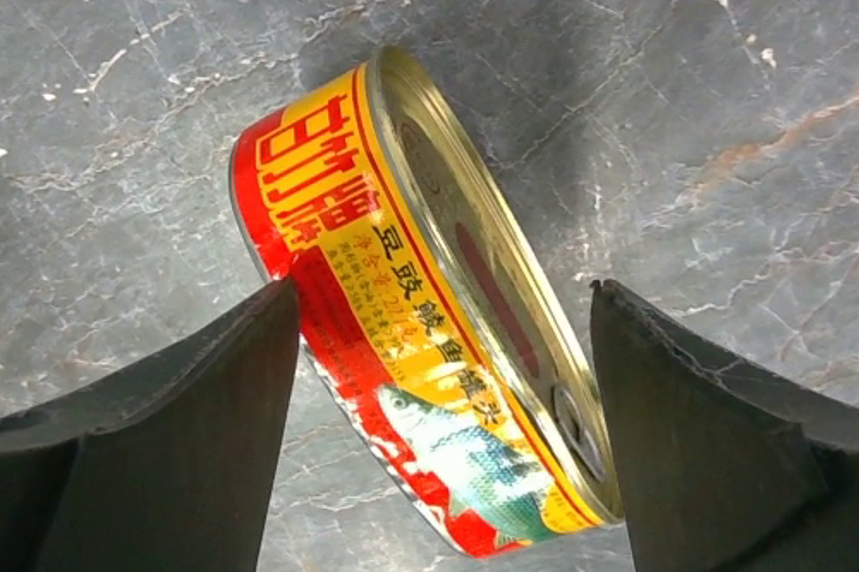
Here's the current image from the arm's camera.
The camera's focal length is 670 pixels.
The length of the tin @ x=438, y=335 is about 5 in.
